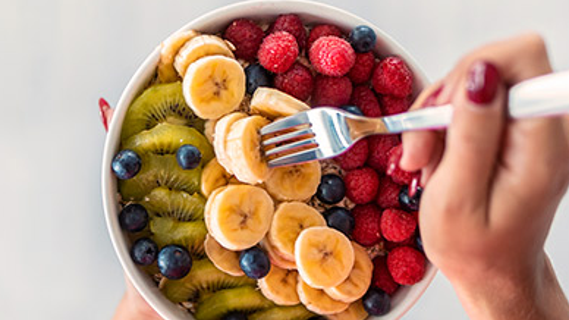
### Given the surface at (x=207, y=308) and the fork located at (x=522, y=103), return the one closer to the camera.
The fork located at (x=522, y=103)

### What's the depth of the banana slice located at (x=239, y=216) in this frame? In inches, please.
19.7 inches

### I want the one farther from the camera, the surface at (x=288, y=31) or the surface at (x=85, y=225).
The surface at (x=85, y=225)

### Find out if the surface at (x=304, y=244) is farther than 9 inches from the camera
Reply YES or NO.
YES

